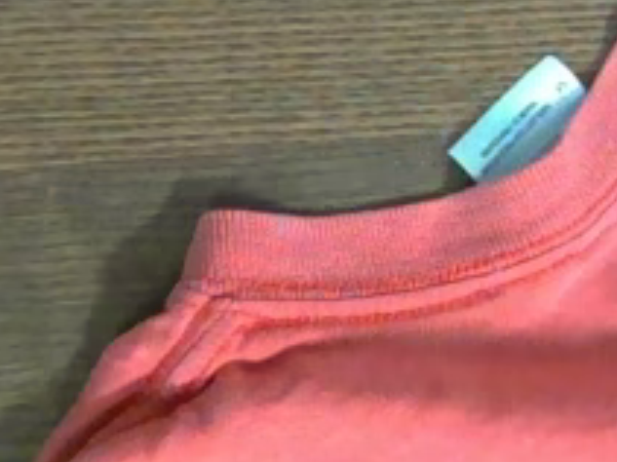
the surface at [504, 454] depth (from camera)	22 cm
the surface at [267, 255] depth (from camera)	21 cm
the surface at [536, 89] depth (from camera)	22 cm
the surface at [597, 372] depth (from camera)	22 cm
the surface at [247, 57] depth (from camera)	21 cm
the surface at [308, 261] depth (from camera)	21 cm
